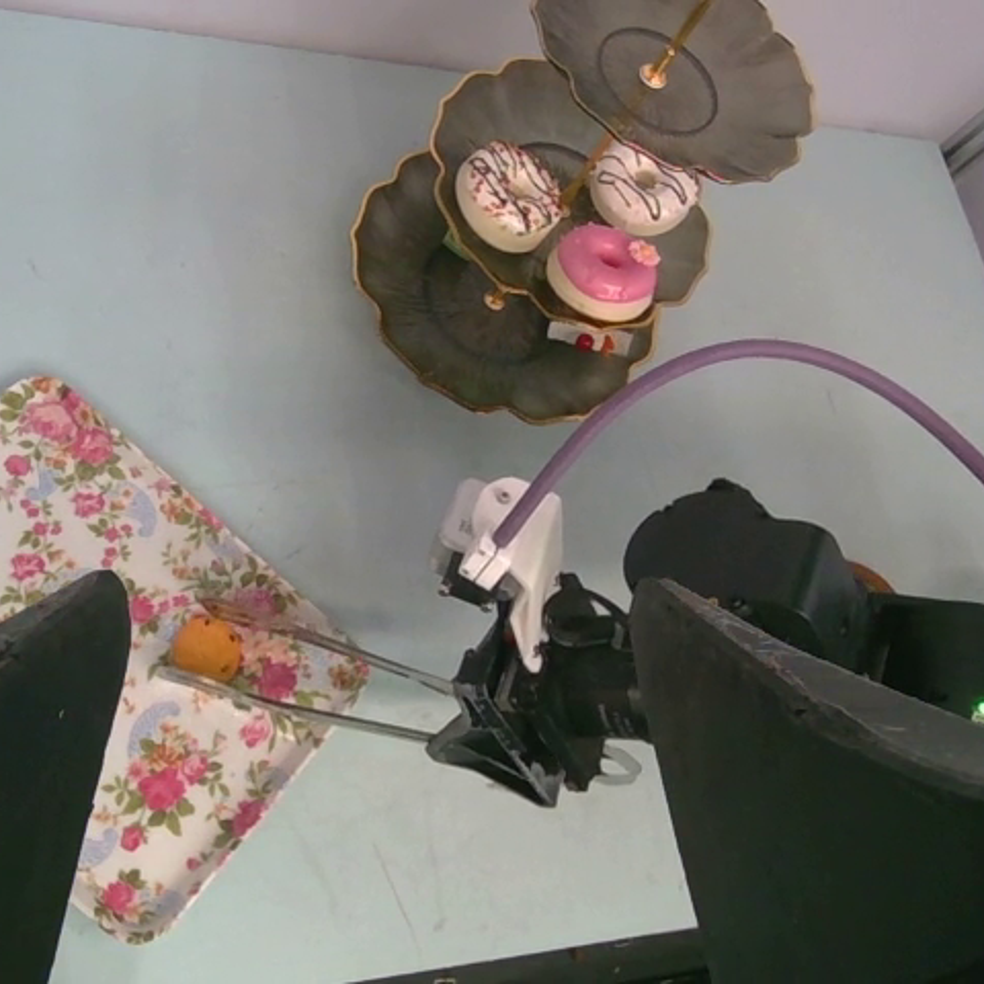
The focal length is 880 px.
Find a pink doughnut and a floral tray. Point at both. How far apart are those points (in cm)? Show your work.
Pink doughnut: pixel (599, 261), depth: about 54.1 cm
Floral tray: pixel (31, 503), depth: about 54.9 cm
Gap in the image plane: about 38.3 cm
Depth gap = 54.9 - 54.1 = 0.8 cm
Straight-line distance = sqrt(gap in the image plane^2 + depth gap^2) = sqrt(38.3^2 + 0.8^2) = 38.3 cm
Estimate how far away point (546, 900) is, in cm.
55.2
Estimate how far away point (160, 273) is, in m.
0.632
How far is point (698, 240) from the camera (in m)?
0.589
